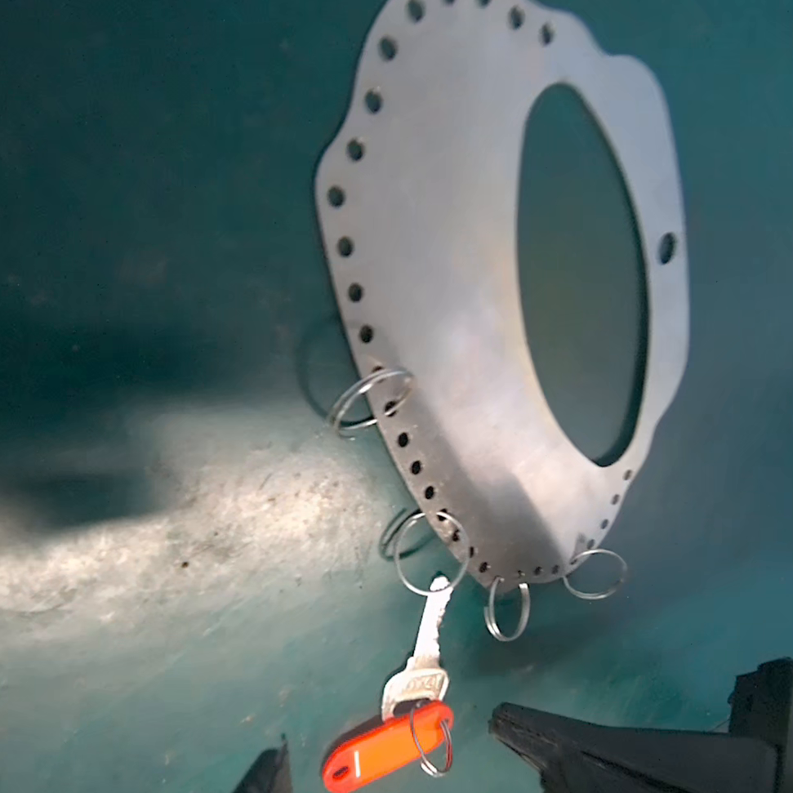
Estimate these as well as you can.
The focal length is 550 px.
On which side of the orange plastic tag at pixel (374, 752) do the gripper's jaws appear in the photo, left or right? -> right
Using the wrist camera's axes, express the position of the orange plastic tag at pixel (374, 752) relative to the silver key at pixel (418, 681) as left/right, up/down and forward/back distances. Use m. -> left by 0.015; down by 0.020; back by 0.004
